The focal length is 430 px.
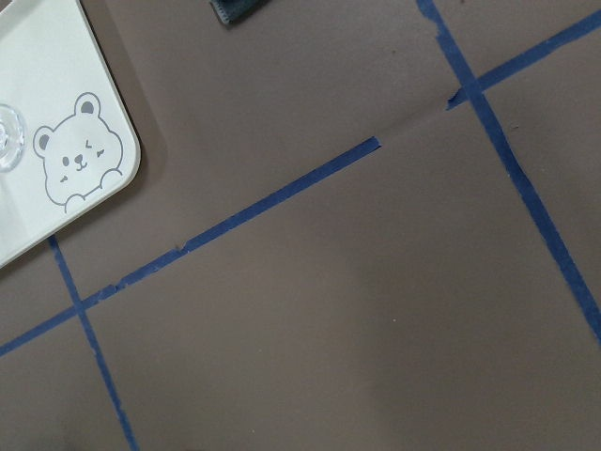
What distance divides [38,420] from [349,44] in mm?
473

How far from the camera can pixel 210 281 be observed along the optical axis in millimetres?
373

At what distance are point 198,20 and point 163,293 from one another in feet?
0.786

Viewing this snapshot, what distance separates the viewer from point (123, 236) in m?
0.402

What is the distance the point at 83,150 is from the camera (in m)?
0.412

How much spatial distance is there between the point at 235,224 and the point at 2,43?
32.4 centimetres

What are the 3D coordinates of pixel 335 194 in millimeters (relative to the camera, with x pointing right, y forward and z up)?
(26, 334, 23)

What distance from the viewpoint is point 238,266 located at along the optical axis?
36.4cm

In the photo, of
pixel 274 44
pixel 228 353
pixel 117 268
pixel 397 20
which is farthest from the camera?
pixel 117 268

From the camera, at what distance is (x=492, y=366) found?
30.1 centimetres

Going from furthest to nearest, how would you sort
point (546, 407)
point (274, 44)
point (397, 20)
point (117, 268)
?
point (117, 268)
point (274, 44)
point (397, 20)
point (546, 407)

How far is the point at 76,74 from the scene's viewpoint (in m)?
0.412

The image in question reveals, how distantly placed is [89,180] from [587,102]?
1.338 feet

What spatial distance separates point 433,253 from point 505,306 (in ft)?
0.194

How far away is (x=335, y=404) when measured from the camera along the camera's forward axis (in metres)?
0.339

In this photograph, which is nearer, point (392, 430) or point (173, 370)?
point (392, 430)

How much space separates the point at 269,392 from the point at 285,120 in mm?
222

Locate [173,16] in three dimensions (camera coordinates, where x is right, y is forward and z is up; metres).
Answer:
(-0.112, 0.378, 0.181)

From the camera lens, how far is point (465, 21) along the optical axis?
0.300m

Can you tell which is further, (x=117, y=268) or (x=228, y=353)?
(x=117, y=268)

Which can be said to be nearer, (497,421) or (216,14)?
(497,421)

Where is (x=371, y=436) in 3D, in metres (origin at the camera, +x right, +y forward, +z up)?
(0.053, 0.330, -0.162)

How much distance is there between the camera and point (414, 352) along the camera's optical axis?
318 millimetres
